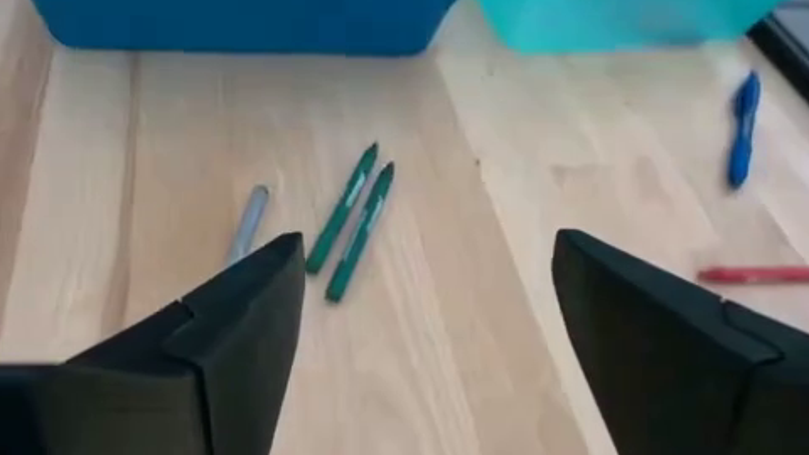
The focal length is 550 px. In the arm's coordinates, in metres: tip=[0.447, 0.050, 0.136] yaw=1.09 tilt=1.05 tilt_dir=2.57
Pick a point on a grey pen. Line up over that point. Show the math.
Grey pen: pixel (248, 219)
Going straight down, the gripper lands at: (344, 431)
Gap right in the picture ≈ -0.052 m
Gap up in the picture ≈ 0.093 m
Picture right, in the arm's axes = (cos(yaw), sin(yaw)) = (cos(1.09), sin(1.09)) = (0.462, 0.887)
Picture up, in the arm's axes = (-sin(yaw), cos(yaw)) = (-0.887, 0.462)
Move = gap right × picture right + gap up × picture up = -0.052 × (0.462, 0.887) + 0.093 × (-0.887, 0.462) = (-0.107, -0.003) m
New position = tip + move = (0.447, 0.050) + (-0.107, -0.003) = (0.340, 0.047) m
Length of the move = √((-0.107)² + (-0.003)²) = 0.107 m
Already lined up (within 0.02 m)? 0.107 ≥ 0.02, so no
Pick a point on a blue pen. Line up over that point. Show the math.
Blue pen: pixel (745, 122)
Going straight down, the gripper lands at: (344, 431)
Gap right in the picture ≈ 0.278 m
Gap up in the picture ≈ 0.211 m
Picture right, in the arm's axes = (cos(yaw), sin(yaw)) = (cos(1.09), sin(1.09)) = (0.462, 0.887)
Picture up, in the arm's axes = (-sin(yaw), cos(yaw)) = (-0.887, 0.462)
Move = gap right × picture right + gap up × picture up = 0.278 × (0.462, 0.887) + 0.211 × (-0.887, 0.462) = (-0.059, 0.344) m
New position = tip + move = (0.447, 0.050) + (-0.059, 0.344) = (0.388, 0.394) m
Length of the move = √((-0.059)² + 0.344²) = 0.349 m
Already lined up (within 0.02 m)? 0.349 ≥ 0.02, so no
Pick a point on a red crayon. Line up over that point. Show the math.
Red crayon: pixel (767, 273)
Going straight down, the gripper lands at: (344, 431)
Gap right in the picture ≈ 0.239 m
Gap up in the picture ≈ 0.092 m
Picture right, in the arm's axes = (cos(yaw), sin(yaw)) = (cos(1.09), sin(1.09)) = (0.462, 0.887)
Picture up, in the arm's axes = (-sin(yaw), cos(yaw)) = (-0.887, 0.462)
Move = gap right × picture right + gap up × picture up = 0.239 × (0.462, 0.887) + 0.092 × (-0.887, 0.462) = (0.029, 0.254) m
New position = tip + move = (0.447, 0.050) + (0.029, 0.254) = (0.476, 0.304) m
Length of the move = √(0.029² + 0.254²) = 0.256 m
Already lined up (within 0.02 m)? 0.256 ≥ 0.02, so no
